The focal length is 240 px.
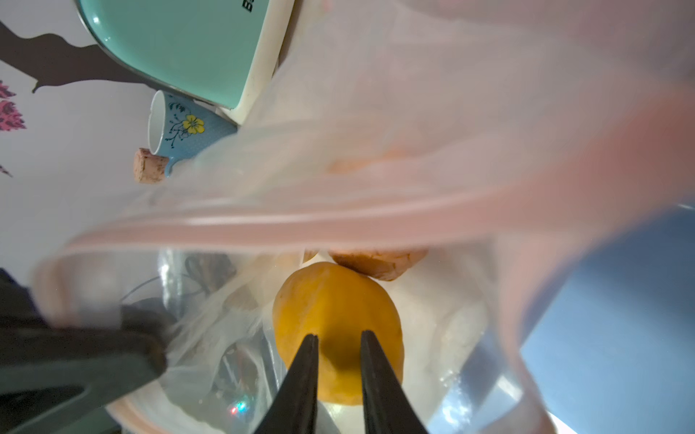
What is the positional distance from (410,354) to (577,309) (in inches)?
4.39

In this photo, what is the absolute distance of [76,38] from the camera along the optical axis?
0.348 metres

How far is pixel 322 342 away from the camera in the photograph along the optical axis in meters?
0.101

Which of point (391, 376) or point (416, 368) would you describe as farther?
point (416, 368)

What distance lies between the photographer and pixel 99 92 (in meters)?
0.388

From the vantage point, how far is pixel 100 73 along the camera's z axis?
1.244 ft

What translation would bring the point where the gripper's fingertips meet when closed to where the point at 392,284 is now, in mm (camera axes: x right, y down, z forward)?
(45, 9, 111)

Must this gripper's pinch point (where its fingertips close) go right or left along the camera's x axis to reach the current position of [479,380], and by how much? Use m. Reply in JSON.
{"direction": "right", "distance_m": 0.094}

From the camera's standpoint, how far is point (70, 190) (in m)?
0.418

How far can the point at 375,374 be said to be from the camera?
7.1cm

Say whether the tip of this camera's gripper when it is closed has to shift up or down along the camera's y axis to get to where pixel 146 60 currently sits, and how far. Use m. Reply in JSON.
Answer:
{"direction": "up", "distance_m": 0.190}

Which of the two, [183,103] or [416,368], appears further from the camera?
[183,103]

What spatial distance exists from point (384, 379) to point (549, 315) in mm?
131

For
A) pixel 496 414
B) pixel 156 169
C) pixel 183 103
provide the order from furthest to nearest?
pixel 156 169 > pixel 183 103 > pixel 496 414

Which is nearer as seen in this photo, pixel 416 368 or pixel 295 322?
pixel 295 322

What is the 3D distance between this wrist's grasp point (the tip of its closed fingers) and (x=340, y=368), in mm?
9

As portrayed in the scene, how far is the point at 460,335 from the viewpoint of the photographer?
0.562 feet

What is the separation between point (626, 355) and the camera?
12.1cm

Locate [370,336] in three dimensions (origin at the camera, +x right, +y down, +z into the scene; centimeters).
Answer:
(1.1, 4.3, 8.8)

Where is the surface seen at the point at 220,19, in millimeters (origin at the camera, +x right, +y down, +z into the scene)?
(-128, -190, 262)

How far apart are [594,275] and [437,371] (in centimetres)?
11.3

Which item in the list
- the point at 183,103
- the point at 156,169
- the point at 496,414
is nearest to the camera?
the point at 496,414

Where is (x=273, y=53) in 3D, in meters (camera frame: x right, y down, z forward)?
(-0.082, -0.180, 0.303)

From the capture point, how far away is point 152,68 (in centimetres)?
25.0

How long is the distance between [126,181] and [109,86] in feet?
0.519

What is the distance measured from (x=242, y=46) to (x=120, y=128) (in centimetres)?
30.8

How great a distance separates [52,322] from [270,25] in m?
0.327
